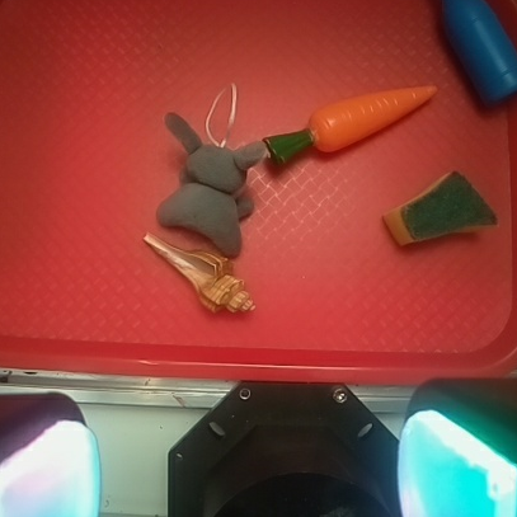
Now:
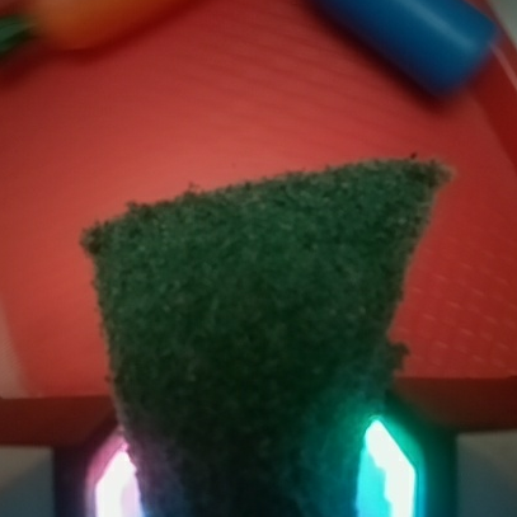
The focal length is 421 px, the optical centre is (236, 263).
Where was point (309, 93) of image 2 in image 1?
[416, 73]
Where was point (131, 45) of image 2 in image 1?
[332, 5]
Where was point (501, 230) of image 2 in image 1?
[487, 192]
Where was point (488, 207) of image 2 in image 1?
[485, 177]
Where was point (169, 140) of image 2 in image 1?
[331, 63]
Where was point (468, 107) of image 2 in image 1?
[500, 120]
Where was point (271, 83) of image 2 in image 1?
[398, 58]
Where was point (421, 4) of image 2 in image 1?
[496, 50]
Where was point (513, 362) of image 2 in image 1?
[461, 264]
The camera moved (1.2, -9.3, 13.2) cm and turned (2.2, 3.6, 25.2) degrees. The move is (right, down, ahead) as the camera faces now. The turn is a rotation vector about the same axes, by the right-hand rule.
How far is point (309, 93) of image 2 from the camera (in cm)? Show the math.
Same point in image 1: (416, 73)
Lens distortion: too large to triangulate
Depth by eye ~ 17.7 cm
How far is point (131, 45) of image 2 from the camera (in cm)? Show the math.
Same point in image 1: (332, 5)
Lens distortion: too large to triangulate
Depth by eye ~ 17.7 cm
